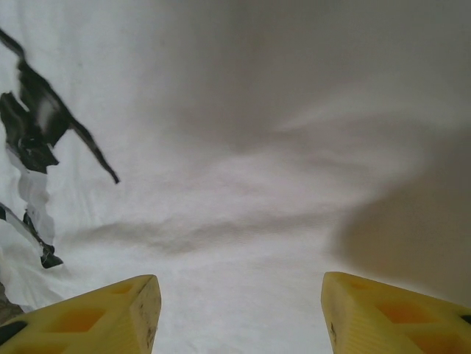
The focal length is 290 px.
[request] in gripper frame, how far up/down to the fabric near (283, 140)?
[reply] up 44 mm
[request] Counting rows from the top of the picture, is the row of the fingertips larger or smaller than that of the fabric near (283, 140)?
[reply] larger
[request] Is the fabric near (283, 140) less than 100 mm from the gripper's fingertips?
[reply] yes
